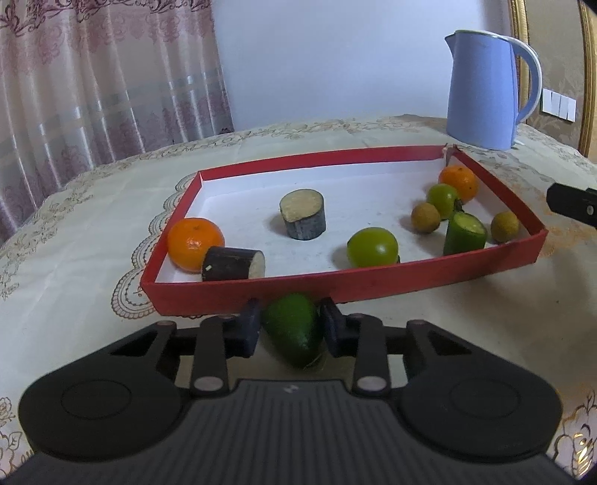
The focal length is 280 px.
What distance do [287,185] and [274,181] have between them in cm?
1.5

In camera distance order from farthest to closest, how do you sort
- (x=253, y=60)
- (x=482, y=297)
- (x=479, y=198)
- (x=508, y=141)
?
(x=253, y=60) → (x=508, y=141) → (x=479, y=198) → (x=482, y=297)

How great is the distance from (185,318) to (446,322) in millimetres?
173

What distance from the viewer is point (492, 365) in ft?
0.181

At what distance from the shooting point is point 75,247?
0.273 meters

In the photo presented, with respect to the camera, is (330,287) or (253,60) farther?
(253,60)

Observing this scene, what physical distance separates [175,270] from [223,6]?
127.5 cm

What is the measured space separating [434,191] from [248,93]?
3.746ft

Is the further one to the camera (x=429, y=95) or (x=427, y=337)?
(x=429, y=95)

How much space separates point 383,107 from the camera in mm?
1002

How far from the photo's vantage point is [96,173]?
1.705 ft

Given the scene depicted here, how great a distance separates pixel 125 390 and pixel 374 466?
0.057 metres

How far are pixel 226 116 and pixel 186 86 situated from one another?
27.2 cm

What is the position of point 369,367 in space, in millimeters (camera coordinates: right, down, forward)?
(21, 35, 67)

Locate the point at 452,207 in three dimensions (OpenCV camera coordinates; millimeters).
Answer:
(147, -27, 222)

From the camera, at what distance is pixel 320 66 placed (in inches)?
38.44

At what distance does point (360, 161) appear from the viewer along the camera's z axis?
31.4 cm

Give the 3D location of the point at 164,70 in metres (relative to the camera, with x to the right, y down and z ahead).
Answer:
(-0.502, -0.662, 0.879)

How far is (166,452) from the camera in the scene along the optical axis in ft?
0.118

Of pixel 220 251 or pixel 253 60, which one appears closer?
pixel 220 251

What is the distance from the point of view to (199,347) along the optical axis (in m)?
0.077

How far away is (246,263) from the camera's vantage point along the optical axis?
6.62 inches

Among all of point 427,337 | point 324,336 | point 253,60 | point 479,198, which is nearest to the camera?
point 427,337
